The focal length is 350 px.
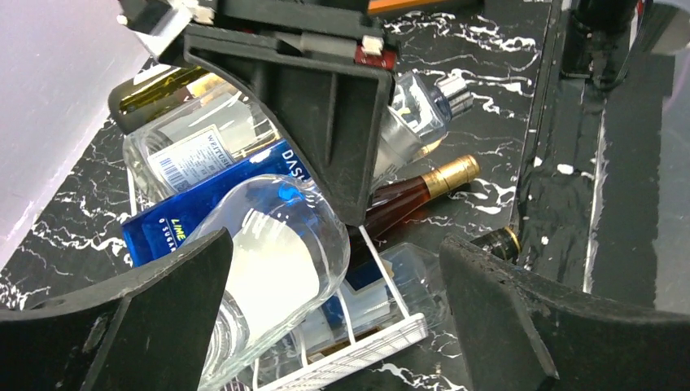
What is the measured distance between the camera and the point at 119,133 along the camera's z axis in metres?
0.626

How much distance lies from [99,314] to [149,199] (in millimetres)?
306

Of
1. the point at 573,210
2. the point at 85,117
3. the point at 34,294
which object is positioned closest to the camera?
the point at 573,210

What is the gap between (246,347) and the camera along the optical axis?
21.4 centimetres

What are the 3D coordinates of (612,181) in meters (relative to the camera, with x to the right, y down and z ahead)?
(0.294, -0.019, 0.373)

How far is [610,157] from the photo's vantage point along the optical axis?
383 millimetres

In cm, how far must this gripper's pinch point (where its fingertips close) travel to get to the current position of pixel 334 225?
8.2

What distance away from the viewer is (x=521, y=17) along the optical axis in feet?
1.644

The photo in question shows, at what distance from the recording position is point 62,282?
0.510m

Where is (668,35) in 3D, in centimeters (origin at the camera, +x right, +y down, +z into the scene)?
(40.7, -20.1, 42.9)

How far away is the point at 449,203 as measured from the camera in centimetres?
41.0

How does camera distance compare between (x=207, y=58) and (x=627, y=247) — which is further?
(x=627, y=247)

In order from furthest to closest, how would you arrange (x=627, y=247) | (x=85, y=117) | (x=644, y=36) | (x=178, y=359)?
1. (x=85, y=117)
2. (x=644, y=36)
3. (x=627, y=247)
4. (x=178, y=359)

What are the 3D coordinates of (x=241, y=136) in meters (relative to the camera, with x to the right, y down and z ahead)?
(-0.103, -0.066, 0.372)

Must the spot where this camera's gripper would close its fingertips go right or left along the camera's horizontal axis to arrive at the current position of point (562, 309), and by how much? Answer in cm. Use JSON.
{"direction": "right", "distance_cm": 4.8}

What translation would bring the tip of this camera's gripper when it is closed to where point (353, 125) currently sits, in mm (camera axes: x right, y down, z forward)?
(10, -53, 23)

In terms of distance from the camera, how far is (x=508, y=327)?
8.9cm

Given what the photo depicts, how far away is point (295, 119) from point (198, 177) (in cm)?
16.9

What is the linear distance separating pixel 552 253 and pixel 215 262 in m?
0.353

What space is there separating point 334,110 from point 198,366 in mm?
122

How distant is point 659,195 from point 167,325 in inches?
18.02

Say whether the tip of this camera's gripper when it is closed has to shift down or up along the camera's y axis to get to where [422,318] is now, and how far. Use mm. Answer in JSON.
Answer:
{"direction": "down", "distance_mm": 61}

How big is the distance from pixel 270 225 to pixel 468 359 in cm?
13.2

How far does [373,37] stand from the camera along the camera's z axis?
0.154 meters

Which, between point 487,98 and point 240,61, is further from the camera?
point 487,98

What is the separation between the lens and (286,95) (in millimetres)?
177

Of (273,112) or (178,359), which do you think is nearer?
(178,359)
